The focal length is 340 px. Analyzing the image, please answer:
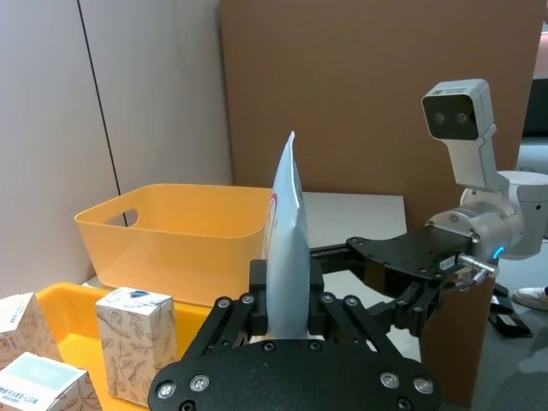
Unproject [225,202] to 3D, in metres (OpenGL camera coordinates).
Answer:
(-0.086, 0.008, -0.614)

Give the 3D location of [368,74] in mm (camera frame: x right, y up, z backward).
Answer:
(227, 313, -795)

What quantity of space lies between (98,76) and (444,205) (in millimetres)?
794

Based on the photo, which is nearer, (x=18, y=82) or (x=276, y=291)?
(x=276, y=291)

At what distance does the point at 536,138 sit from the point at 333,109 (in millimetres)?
1690

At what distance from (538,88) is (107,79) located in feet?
7.095

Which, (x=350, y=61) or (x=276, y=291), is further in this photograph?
(x=350, y=61)

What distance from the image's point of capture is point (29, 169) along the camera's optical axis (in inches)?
17.64

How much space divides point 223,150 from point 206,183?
13.0 cm

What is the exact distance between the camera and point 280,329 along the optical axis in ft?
0.512

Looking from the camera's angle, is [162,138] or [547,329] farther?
[547,329]

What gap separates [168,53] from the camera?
0.711 metres

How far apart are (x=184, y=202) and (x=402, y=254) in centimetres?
46.6

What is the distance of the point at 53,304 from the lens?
392 mm

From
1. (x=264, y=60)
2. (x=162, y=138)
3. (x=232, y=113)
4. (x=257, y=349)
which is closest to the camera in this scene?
(x=257, y=349)

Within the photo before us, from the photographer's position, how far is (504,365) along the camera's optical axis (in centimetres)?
121.2

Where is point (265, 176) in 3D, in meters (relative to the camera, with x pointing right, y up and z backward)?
(-0.024, 0.089, -0.995)

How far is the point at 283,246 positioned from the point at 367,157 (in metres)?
0.767

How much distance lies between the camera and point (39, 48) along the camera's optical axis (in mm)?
451

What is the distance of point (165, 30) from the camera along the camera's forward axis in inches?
27.44

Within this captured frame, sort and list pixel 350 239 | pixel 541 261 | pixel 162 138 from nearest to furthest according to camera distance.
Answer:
1. pixel 350 239
2. pixel 162 138
3. pixel 541 261

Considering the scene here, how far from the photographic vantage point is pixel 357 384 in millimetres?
123

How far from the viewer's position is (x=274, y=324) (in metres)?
0.156
